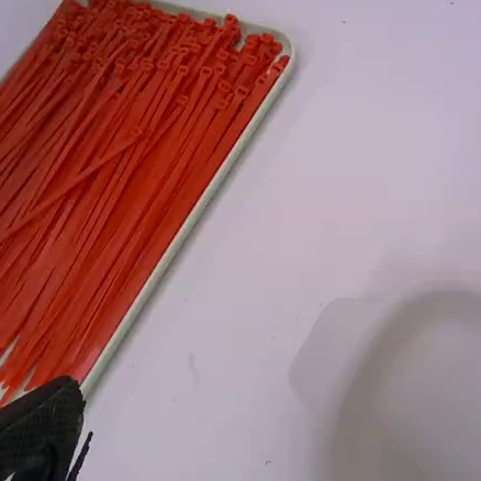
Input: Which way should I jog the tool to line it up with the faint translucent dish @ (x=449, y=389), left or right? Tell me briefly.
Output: Right, that's it.
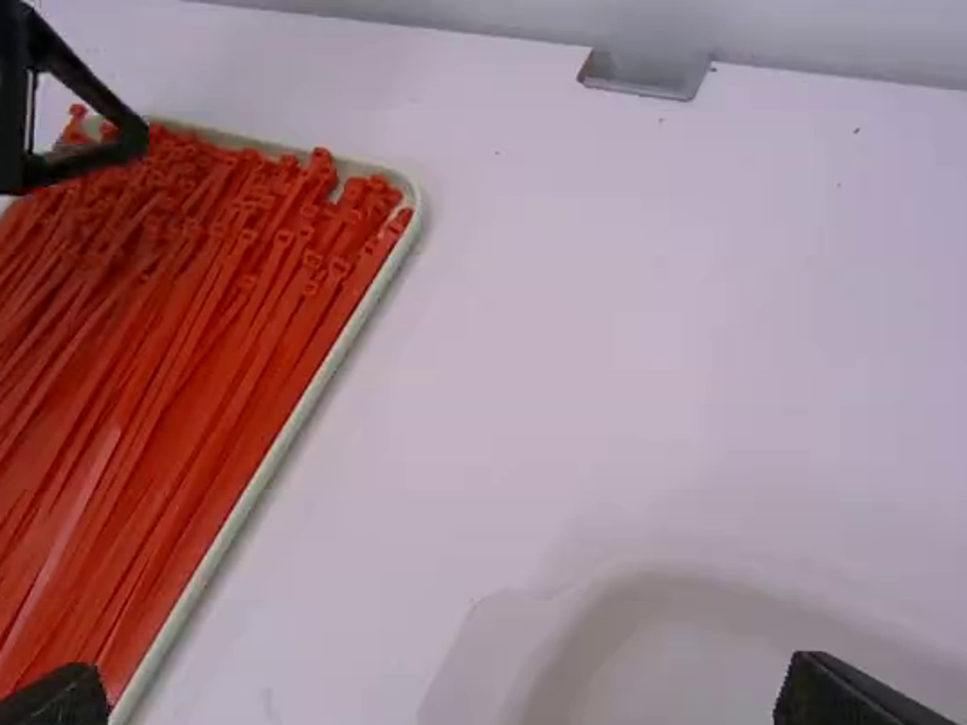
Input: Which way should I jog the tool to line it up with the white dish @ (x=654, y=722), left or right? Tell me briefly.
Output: Right, that's it.
